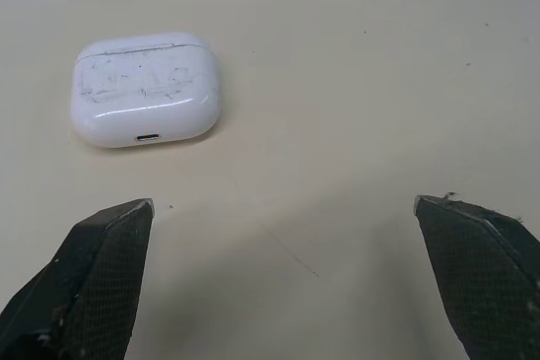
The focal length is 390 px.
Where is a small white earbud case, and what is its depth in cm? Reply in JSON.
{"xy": [143, 89], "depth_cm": 12.6}
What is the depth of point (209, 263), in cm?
11.5
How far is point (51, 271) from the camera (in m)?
0.063
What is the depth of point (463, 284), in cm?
7.8
